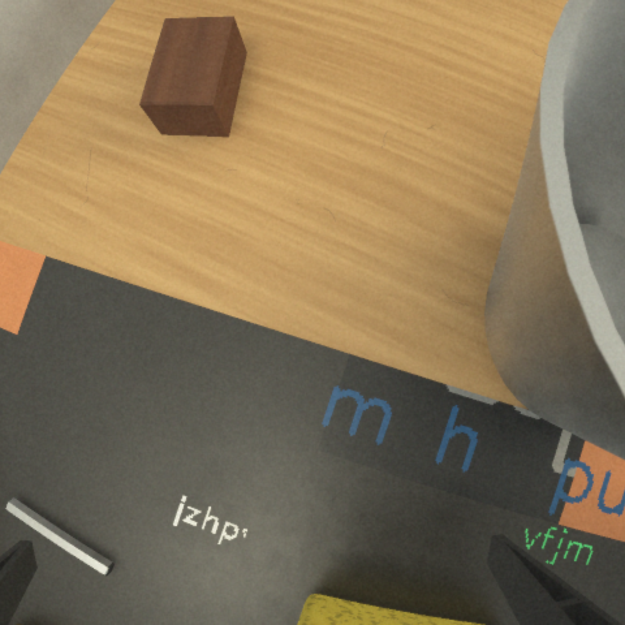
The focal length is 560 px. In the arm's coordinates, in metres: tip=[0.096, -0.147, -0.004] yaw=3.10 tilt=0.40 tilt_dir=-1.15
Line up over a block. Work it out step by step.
Block: pixel (194, 77)
Going straight down, the gripper lands at: (295, 519)
Gap right in the image ≈ -0.024 m
Gap up in the image ≈ 0.130 m
Image right, in the arm's axes = (cos(yaw), sin(yaw)) = (cos(3.10), sin(3.10)) = (-0.999, 0.042)
Image up, in the arm's axes = (-sin(yaw), cos(yaw)) = (-0.042, -0.999)
Move = gap right * image right + gap up * image up = -0.024 * (-0.999, 0.042) + 0.130 * (-0.042, -0.999) = (0.019, -0.131) m
Target = tip + move = (0.096, -0.147) + (0.019, -0.131) = (0.115, -0.278) m
Distance to move = sqrt(0.019^2 + (-0.131)^2) = 0.132 m
Lined up before moving (within 0.02 m)? 0.132 >= 0.02, so no
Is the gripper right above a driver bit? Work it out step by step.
Driver bit: pixel (60, 537)
Going straight down, the gripper lands at: (295, 519)
Gap right in the image ≈ -0.073 m
Gap up in the image ≈ -0.010 m
Image right, in the arm's axes = (cos(yaw), sin(yaw)) = (cos(3.10), sin(3.10)) = (-0.999, 0.042)
Image up, in the arm's axes = (-sin(yaw), cos(yaw)) = (-0.042, -0.999)
Move = gap right * image right + gap up * image up = -0.073 * (-0.999, 0.042) + (-0.010) * (-0.042, -0.999) = (0.073, 0.007) m
Target = tip + move = (0.096, -0.147) + (0.073, 0.007) = (0.169, -0.140) m
Distance to move = sqrt(0.073^2 + 0.007^2) = 0.073 m
Lined up (within 0.02 m)? 0.073 >= 0.02, so no
